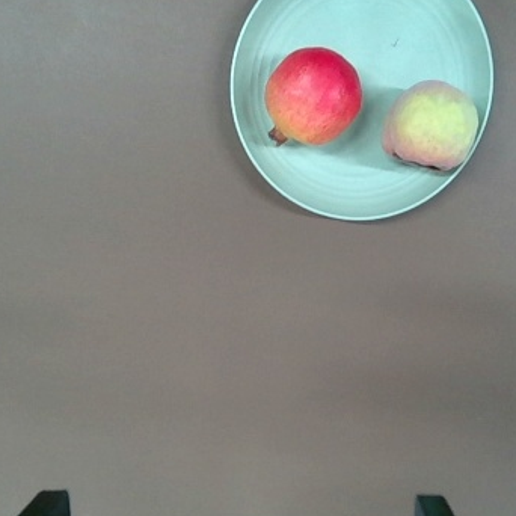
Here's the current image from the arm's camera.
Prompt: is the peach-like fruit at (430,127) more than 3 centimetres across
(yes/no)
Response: Yes

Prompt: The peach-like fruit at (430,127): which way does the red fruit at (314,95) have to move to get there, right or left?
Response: right

